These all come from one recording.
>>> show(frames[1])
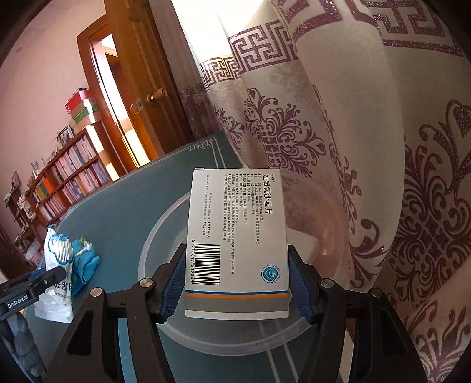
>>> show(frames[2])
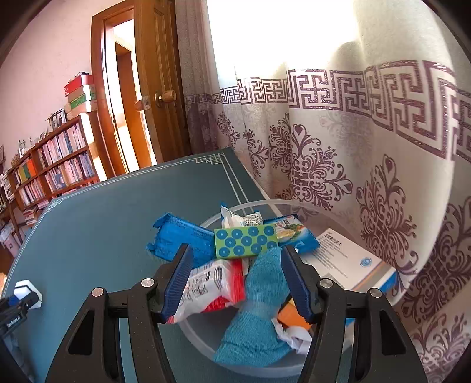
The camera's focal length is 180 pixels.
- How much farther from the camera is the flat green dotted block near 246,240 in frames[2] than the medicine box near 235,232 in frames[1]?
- 5.5 cm
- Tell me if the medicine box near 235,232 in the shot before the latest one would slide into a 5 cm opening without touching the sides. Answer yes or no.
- No
